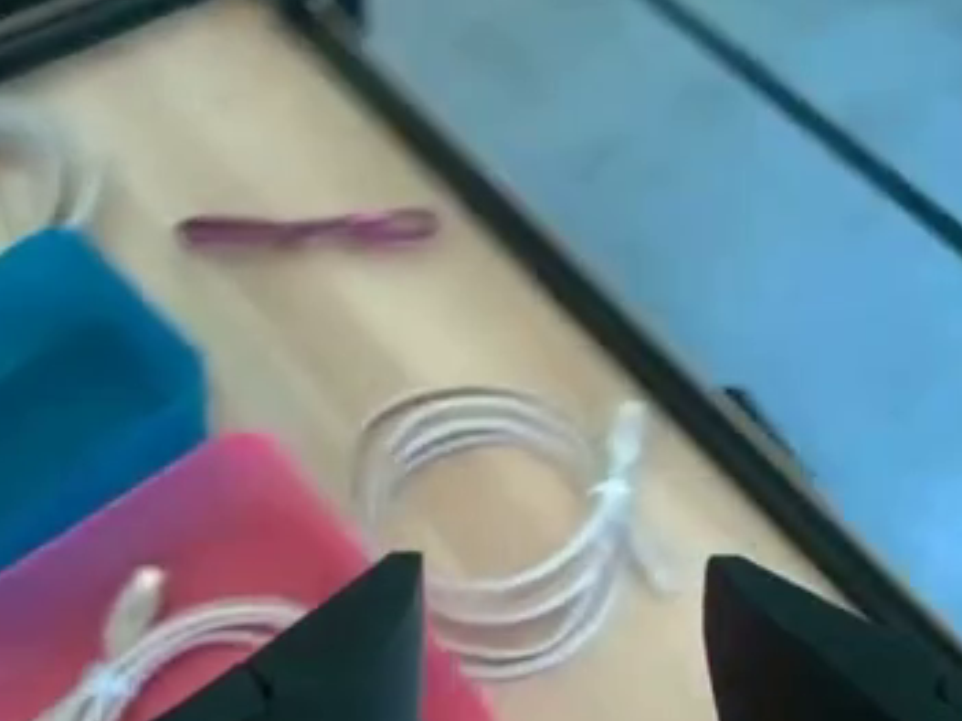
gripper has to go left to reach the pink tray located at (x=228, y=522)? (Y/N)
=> Y
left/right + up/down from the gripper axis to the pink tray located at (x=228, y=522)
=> left 141 mm, down 140 mm
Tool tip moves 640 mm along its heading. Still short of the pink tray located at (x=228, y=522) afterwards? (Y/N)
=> N
